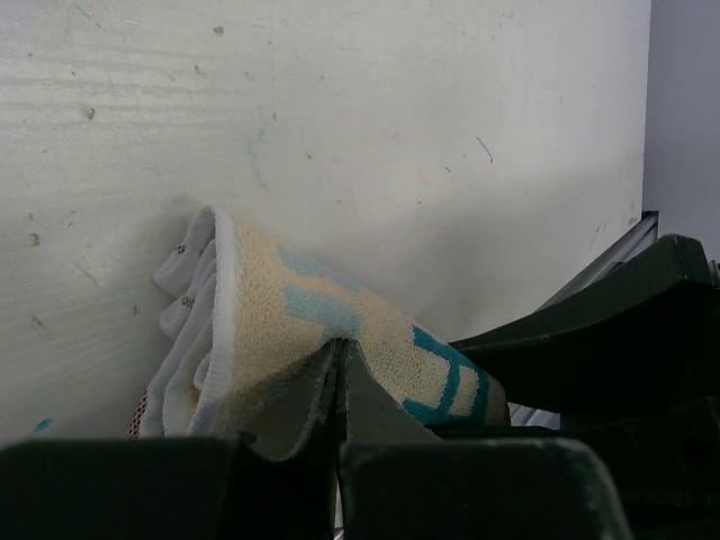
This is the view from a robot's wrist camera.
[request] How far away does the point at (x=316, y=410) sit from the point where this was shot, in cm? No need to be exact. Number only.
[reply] 9
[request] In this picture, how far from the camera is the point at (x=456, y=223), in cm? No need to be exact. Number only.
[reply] 26
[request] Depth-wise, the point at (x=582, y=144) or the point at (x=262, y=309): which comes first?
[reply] point at (x=262, y=309)
